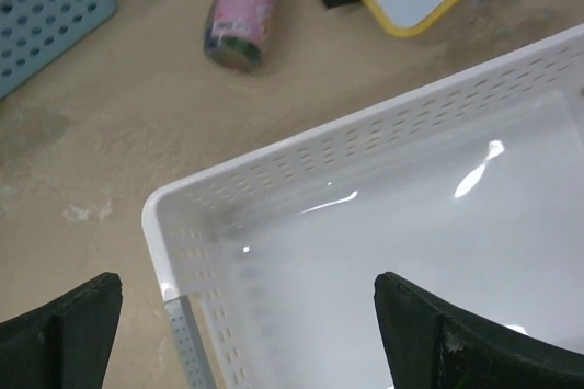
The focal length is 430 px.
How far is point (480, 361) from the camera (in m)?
0.081
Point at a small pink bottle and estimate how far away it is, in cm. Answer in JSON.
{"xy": [241, 8], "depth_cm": 29.2}
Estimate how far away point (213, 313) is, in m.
0.290
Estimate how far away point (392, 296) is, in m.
0.131
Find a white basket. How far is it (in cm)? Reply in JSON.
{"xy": [454, 185], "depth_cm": 30.0}
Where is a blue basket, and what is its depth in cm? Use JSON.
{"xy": [52, 6], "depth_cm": 31.3}
